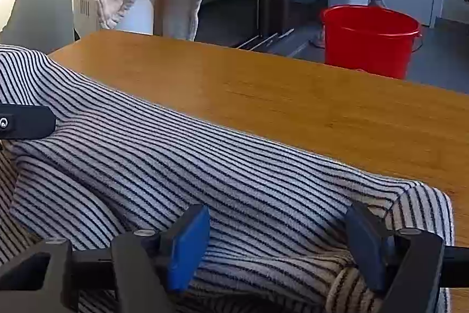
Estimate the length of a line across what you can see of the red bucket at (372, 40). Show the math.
Physical span ≈ 28.6 cm
Opposite edges: (324, 29), (413, 47)
Span in the image = sqrt((413 - 324)^2 + (47 - 29)^2) = 91 px
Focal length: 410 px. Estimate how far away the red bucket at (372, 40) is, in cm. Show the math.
Distance = focal length * physical span / span in the image = 410 * 28.6 / 91 = 128.9 cm
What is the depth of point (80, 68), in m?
0.390
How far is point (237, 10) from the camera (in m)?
2.240
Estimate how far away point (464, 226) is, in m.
0.215
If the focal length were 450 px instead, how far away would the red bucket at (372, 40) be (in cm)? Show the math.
Distance = focal length * physical span / span in the image = 450 * 28.6 / 91 = 141.4 cm
